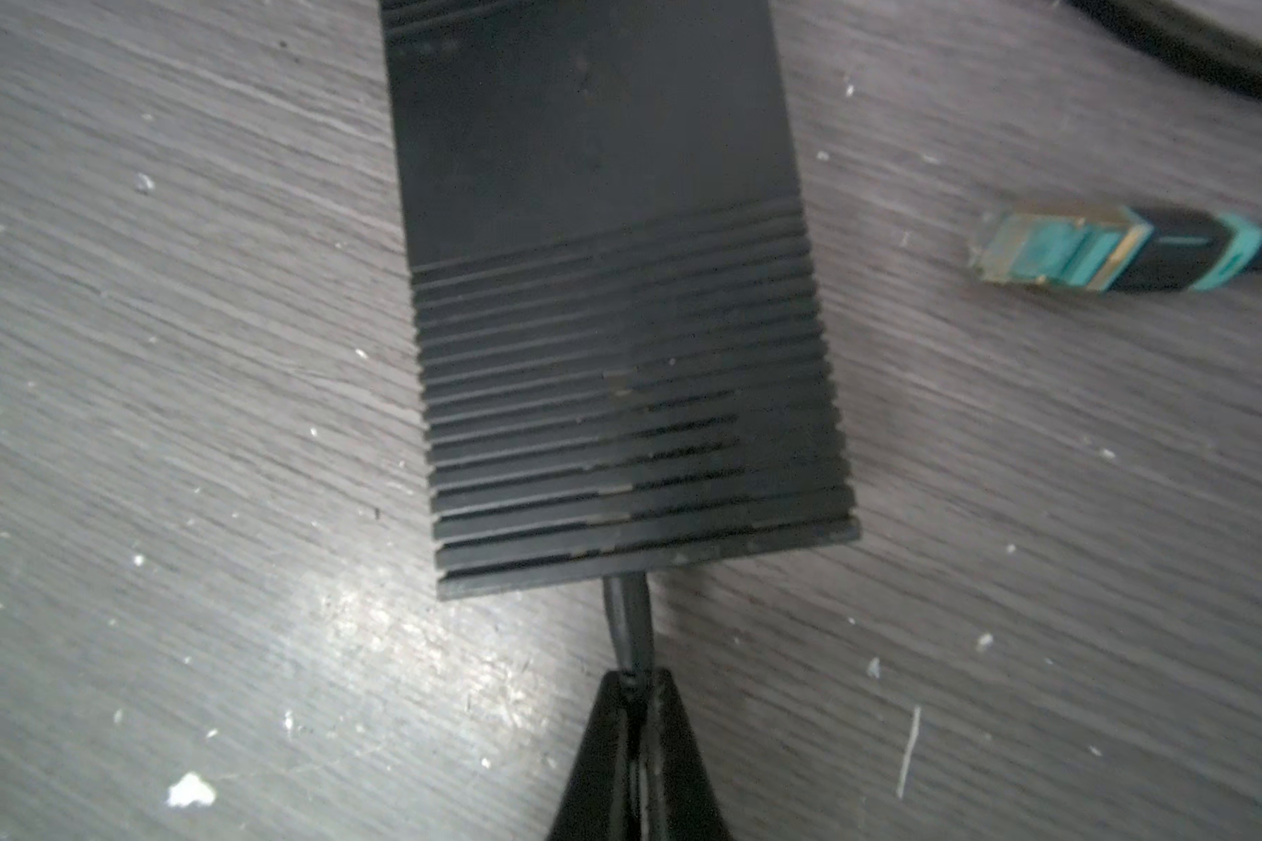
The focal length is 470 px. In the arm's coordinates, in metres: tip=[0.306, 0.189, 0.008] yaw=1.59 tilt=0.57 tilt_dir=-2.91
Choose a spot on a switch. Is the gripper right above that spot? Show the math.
Switch: at (600, 214)
Where the gripper would land: (647, 684)
Gap right in the picture ≈ -0.005 m
Gap up in the picture ≈ 0.084 m
Picture right, in the arm's axes = (cos(yaw), sin(yaw)) = (cos(1.59), sin(1.59)) = (-0.019, 1.000)
Picture up, in the arm's axes = (-sin(yaw), cos(yaw)) = (-1.000, -0.019)
Move = gap right × picture right + gap up × picture up = -0.005 × (-0.019, 1.000) + 0.084 × (-1.000, -0.019) = (-0.084, -0.007) m
New position = tip + move = (0.306, 0.189) + (-0.084, -0.007) = (0.222, 0.182) m
Length of the move = √((-0.084)² + (-0.007)²) = 0.084 m
Lined up (within 0.02 m)? 0.084 ≥ 0.02, so no
